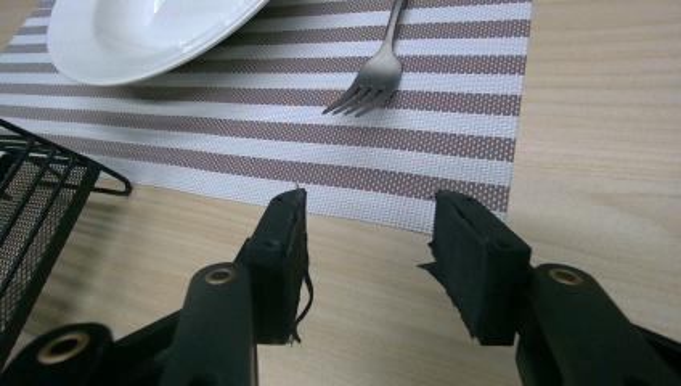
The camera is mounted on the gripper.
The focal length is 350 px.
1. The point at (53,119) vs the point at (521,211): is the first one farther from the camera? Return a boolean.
True
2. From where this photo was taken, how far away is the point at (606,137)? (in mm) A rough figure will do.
139 mm
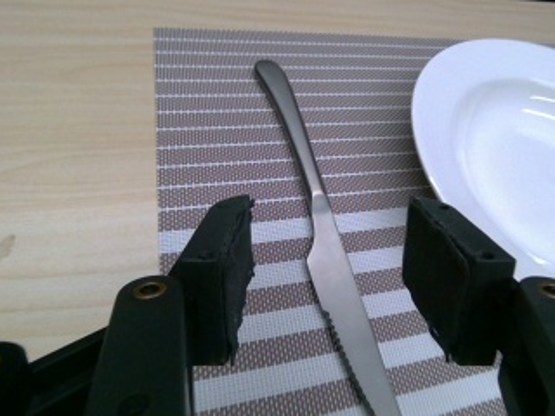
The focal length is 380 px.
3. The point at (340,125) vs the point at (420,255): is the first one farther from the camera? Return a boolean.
True
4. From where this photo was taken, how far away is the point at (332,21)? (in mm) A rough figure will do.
290 mm
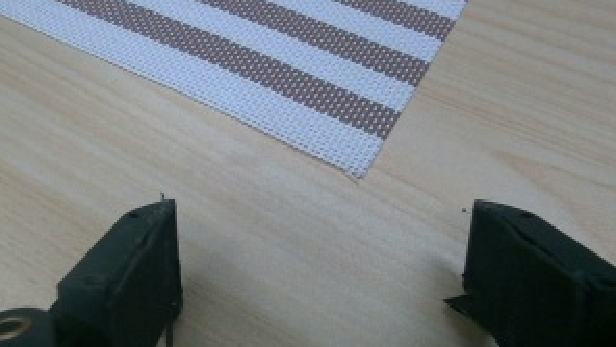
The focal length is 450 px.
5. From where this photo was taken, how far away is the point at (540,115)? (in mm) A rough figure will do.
136 mm
